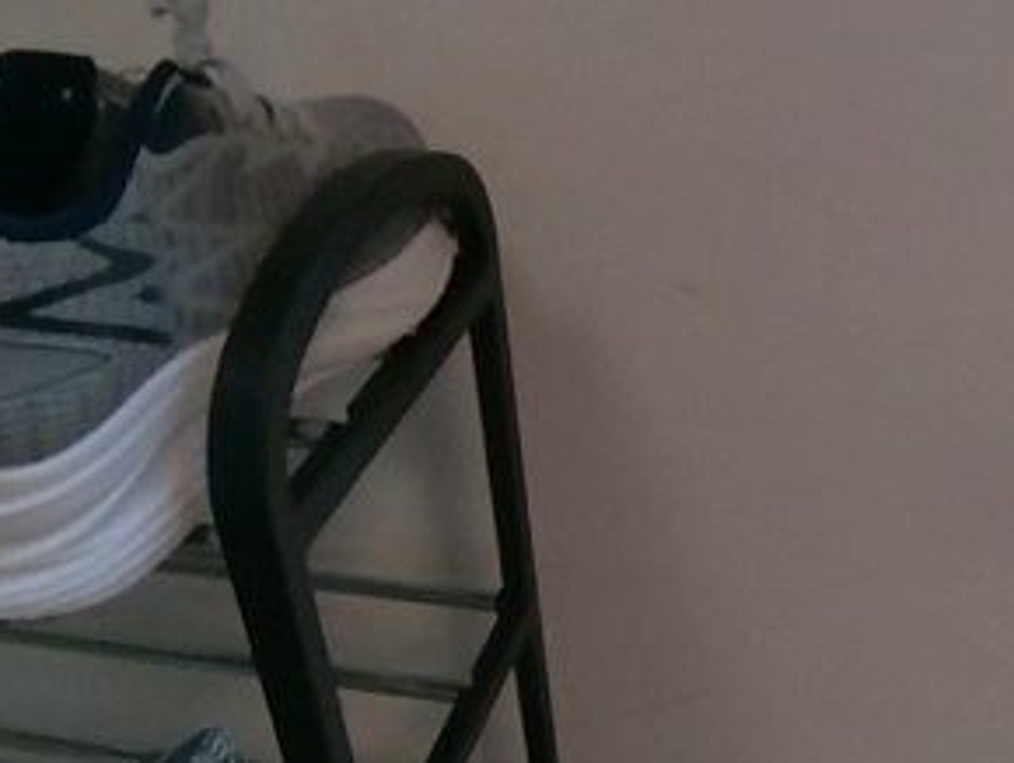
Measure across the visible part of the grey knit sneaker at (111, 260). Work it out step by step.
Real span ≈ 12.9 cm
Edge pixels: (58, 54), (182, 532)
Span in pixels = sqrt((182 - 58)^2 + (532 - 54)^2) = 494 px
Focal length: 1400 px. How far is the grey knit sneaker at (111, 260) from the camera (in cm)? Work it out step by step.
Distance from the camera = focal length * real span / span in pixels = 1400 * 12.9 / 494 = 36.6 cm
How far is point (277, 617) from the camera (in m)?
0.347
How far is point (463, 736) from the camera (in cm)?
54.5
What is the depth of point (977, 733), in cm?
66.5
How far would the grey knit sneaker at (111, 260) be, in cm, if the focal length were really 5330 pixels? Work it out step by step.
Distance from the camera = focal length * real span / span in pixels = 5330 * 12.9 / 494 = 139.2 cm
